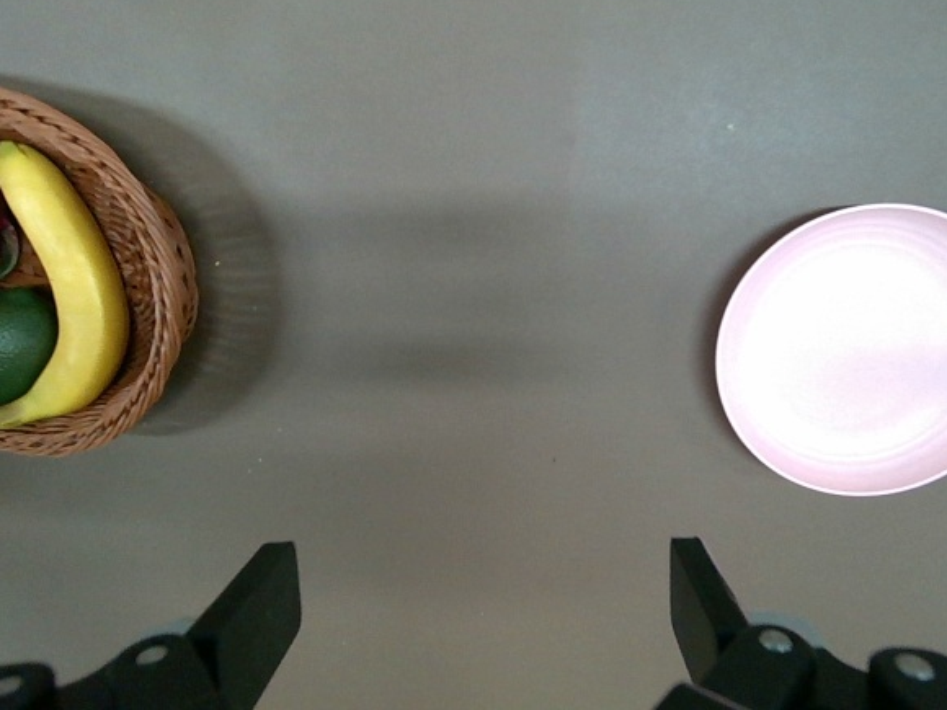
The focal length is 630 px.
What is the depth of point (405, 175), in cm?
43.8
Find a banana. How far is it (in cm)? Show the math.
Pixel: (53, 216)
Edges: (64, 177), (64, 413)
Size in pixels = 413 − 177 = 236 px
Actual size ≈ 16.3 cm
Depth = focal length × actual size / size in pixels = 630 × 16.3 / 236 = 43.5 cm
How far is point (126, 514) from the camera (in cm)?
52.2
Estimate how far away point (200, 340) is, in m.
0.481
